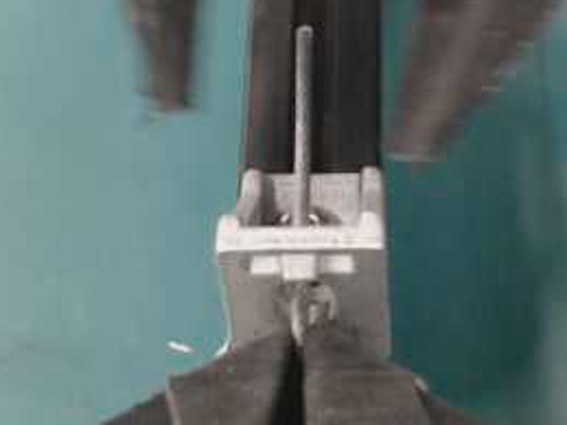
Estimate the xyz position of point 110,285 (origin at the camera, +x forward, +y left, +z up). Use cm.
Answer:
(23.3, 2.8, -1.2)

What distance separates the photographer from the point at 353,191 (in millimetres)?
192

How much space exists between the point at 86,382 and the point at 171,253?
27 mm

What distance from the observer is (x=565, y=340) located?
0.727 ft

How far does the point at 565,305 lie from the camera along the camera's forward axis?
0.739ft

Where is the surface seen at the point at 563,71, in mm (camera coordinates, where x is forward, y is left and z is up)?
(252, -49, 25)

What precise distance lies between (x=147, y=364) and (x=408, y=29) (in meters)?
0.080

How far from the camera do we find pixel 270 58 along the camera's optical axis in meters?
0.209

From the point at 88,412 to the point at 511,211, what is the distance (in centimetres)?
7.7

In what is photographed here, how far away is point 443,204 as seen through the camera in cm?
23.8

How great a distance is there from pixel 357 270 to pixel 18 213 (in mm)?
91

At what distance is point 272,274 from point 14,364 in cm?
7.2

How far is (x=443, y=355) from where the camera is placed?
0.728ft

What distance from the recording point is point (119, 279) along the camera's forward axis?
0.234 metres

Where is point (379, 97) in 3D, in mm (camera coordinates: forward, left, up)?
(205, -14, 16)

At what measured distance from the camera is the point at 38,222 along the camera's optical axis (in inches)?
9.49

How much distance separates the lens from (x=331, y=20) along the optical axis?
215mm
